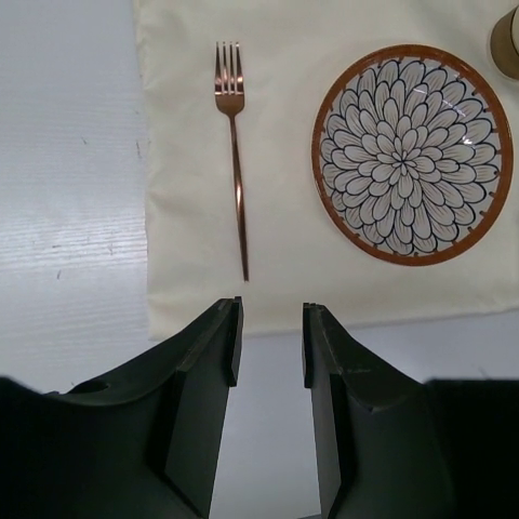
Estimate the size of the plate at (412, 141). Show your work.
Real size ≈ 20.3 cm
Opposite edges: (412, 45), (412, 265)
Apparent size = 265 − 45 = 220 px
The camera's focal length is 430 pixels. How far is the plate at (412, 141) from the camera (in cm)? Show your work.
Distance from the camera = focal length × real size / apparent size = 430 × 20.3 / 220 = 39.7 cm
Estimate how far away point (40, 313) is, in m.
0.373
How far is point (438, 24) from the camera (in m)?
0.419
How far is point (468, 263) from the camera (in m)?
0.448
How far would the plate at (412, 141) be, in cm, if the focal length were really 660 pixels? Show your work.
Distance from the camera = focal length × real size / apparent size = 660 × 20.3 / 220 = 60.9 cm
